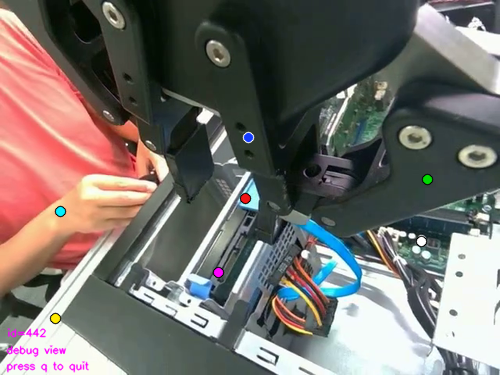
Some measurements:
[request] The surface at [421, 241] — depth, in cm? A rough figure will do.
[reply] 31
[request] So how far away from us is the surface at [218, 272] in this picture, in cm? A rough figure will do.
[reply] 22
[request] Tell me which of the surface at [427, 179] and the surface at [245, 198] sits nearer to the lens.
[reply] surface at [427, 179]
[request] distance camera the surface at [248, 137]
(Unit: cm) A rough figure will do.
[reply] 8
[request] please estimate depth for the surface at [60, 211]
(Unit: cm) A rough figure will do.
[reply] 46
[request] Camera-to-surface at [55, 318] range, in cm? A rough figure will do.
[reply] 46
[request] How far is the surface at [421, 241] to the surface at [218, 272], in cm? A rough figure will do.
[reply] 22
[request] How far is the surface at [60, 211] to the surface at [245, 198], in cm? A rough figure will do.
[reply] 36
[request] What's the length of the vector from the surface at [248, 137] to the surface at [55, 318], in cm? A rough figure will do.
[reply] 52
